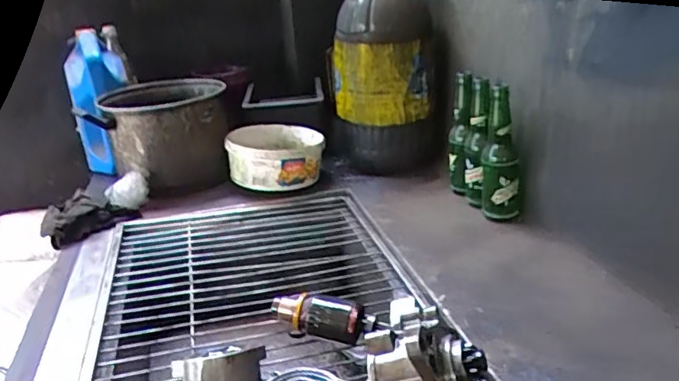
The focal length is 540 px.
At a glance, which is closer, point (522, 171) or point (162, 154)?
point (522, 171)

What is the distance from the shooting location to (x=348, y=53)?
994 millimetres

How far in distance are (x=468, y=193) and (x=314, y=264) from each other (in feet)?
0.995

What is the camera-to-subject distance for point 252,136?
1.190 metres

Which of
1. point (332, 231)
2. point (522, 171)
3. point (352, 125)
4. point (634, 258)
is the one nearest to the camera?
point (634, 258)

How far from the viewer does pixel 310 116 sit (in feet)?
3.799

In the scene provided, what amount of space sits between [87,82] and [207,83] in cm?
25.1

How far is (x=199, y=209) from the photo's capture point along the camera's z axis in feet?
3.414

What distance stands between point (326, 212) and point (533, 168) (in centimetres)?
37.7

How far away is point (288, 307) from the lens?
0.674 m

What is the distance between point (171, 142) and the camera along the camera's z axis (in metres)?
1.034

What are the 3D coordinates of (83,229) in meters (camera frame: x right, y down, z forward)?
(-0.452, 0.069, 0.946)

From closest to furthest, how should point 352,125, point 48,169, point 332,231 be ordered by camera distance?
point 332,231 < point 352,125 < point 48,169

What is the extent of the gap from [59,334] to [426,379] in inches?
19.44

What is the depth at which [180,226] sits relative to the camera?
0.975 metres

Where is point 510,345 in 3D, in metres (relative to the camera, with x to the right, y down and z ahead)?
(0.195, 0.177, 0.611)

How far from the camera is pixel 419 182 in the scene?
1.059 metres

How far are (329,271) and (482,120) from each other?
0.337 metres

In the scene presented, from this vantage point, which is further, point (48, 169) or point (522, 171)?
point (48, 169)

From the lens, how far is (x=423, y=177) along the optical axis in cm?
107.1

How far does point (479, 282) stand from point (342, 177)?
0.457 metres

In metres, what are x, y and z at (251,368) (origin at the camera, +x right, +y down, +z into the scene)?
(-0.094, 0.190, 0.570)

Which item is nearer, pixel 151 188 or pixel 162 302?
pixel 162 302
